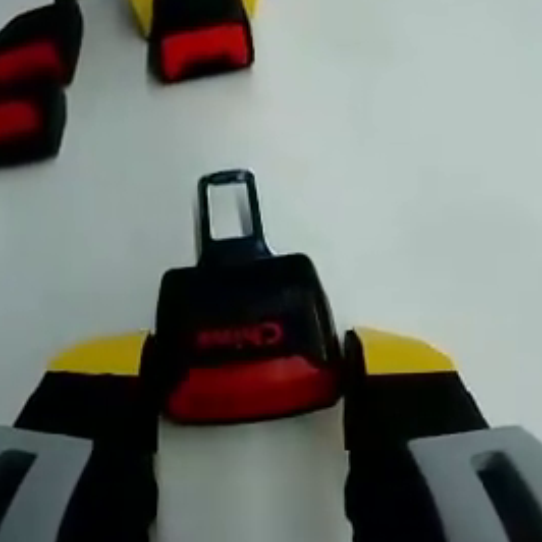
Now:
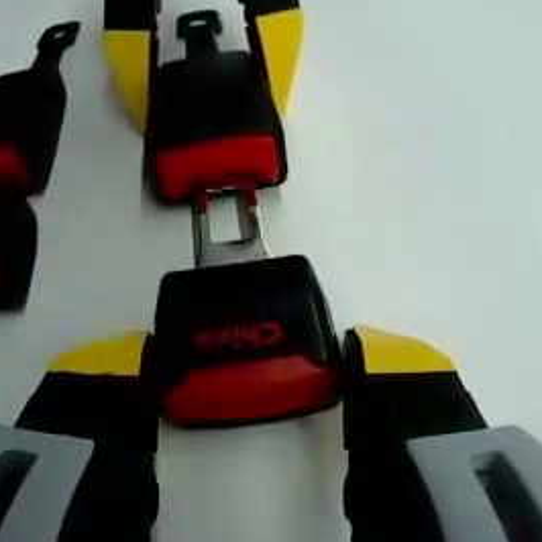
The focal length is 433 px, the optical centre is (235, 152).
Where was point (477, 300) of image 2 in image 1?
[410, 131]
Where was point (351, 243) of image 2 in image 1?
[309, 96]
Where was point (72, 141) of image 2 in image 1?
[90, 52]
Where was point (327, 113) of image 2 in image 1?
[289, 23]
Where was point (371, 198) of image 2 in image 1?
[324, 71]
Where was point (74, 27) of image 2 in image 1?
out of view
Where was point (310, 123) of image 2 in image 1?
[277, 29]
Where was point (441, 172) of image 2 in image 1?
[379, 56]
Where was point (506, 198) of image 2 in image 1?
[433, 72]
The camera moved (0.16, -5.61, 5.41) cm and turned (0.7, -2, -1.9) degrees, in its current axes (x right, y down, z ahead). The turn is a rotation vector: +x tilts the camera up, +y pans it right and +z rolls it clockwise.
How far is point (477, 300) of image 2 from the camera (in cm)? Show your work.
Match in image 1: (410, 131)
Lens distortion: too large to triangulate
Depth ~ 12.7 cm
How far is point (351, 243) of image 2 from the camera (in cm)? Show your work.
Match in image 1: (309, 96)
Lens distortion: small
With the camera's turn undone = (309, 96) rotated by (-0.7, 2, 1.9) degrees = (326, 104)
Parallax in y = 104 - 243 = -139 px
Pixels from centre = 104 - 152 = -48 px
Depth = (focal length * move down - pixels from centre * move ahead) / parallax = (433 * (-5.61) - (-48) * 5.41) / (-139) = (-2429.13 - (-259.68)) / (-139) = -2169.45 / (-139) = 15.6 cm
